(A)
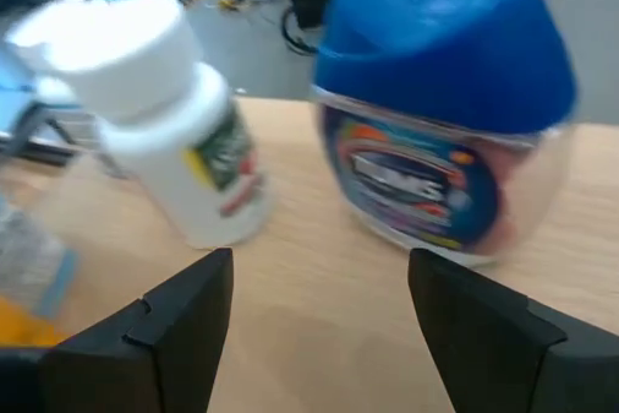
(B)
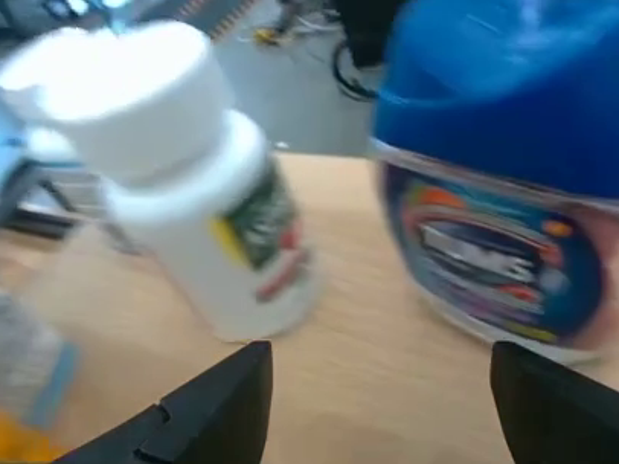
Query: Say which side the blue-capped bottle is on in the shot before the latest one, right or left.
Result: Right
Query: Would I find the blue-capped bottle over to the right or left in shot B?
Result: Right
